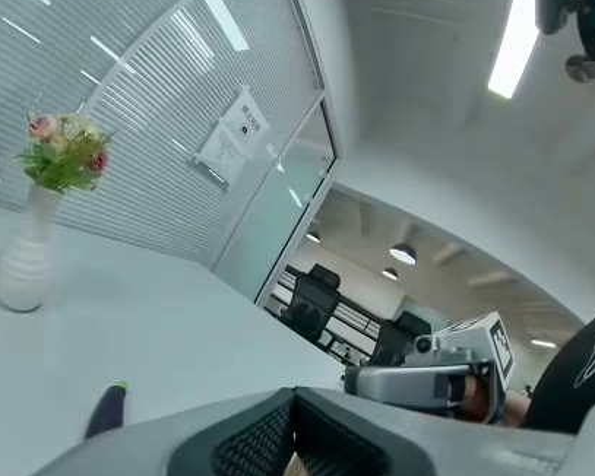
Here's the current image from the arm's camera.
Relative to the camera, the surface at (467, 240) sits at a depth of 1.97 metres.
Between the surface at (467, 240) and the surface at (313, 349), the distance is 2.10 metres.
The 3D distance between the surface at (462, 305) and the surface at (436, 171) comes to 3.74 metres.
The depth of the surface at (462, 305) is 4.26 metres.
The estimated depth of the surface at (436, 171) from the camera is 2.35 metres.
